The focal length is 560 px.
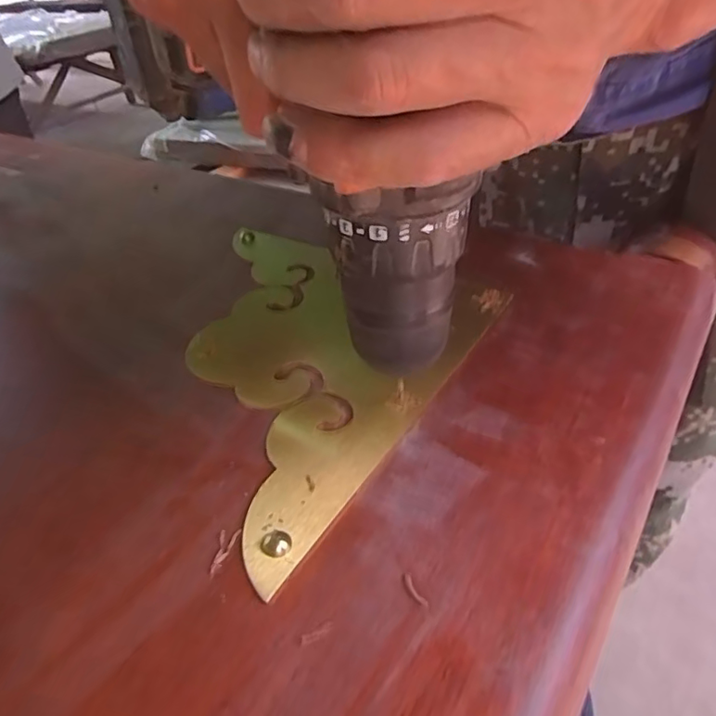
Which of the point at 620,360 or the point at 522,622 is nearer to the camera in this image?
the point at 522,622

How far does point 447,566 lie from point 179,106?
253 millimetres

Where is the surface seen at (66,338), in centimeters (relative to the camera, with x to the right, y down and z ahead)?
(-15.9, -1.1, 30.1)

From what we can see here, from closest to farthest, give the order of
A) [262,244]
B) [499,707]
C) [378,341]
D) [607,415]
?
[499,707] → [378,341] → [607,415] → [262,244]

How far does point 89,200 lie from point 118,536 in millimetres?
360

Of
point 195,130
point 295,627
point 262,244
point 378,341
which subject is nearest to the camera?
point 295,627

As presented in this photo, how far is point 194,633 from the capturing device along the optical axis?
0.558 feet

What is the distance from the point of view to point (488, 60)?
12.2 cm

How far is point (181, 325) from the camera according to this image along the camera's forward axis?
306mm

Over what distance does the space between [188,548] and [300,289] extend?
16.4cm

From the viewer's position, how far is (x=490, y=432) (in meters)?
0.224

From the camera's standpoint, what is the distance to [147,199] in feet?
1.492

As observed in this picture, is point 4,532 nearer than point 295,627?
No

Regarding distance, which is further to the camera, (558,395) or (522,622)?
(558,395)

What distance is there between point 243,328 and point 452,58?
0.199 m

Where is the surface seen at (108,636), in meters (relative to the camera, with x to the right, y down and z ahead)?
(-0.077, 0.086, 0.171)

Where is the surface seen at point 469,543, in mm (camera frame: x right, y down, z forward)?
(38, 62, 188)

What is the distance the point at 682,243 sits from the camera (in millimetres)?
323

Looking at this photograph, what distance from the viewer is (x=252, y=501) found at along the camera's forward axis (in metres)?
0.203

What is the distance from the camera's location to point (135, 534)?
7.87 inches

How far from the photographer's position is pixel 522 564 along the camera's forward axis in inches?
7.11

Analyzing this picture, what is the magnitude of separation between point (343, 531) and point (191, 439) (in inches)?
3.24

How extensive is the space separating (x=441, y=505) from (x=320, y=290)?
15.4cm
